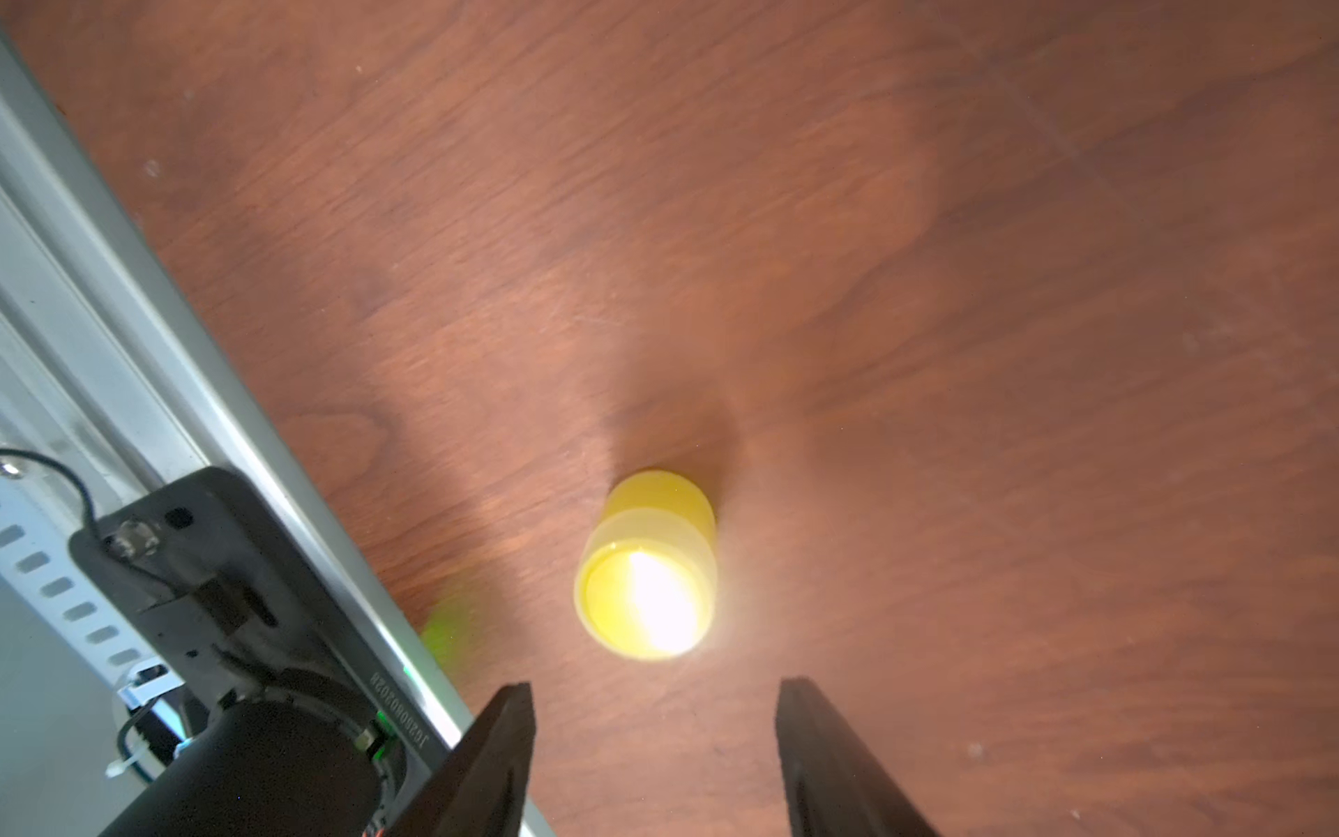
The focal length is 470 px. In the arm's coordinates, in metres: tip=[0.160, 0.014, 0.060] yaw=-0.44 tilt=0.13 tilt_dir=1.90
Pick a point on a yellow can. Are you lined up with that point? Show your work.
Yellow can: pixel (648, 572)
Going straight down, the gripper lands at: (668, 631)
Error right in the picture ≈ -0.005 m
Error up in the picture ≈ 0.014 m
Picture right, in the arm's axes = (cos(yaw), sin(yaw)) = (cos(-0.44), sin(-0.44)) = (0.905, -0.426)
Picture up, in the arm's axes = (-sin(yaw), cos(yaw)) = (0.426, 0.905)
Move = error right * picture right + error up * picture up = -0.005 * (0.905, -0.426) + 0.014 * (0.426, 0.905) = (0.001, 0.015) m
Goal = tip + move = (0.160, 0.014) + (0.001, 0.015) = (0.161, 0.029) m
Distance to move = sqrt(0.001^2 + 0.015^2) = 0.015 m
Lined up (within 0.02 m)? 0.015 < 0.02, so yes
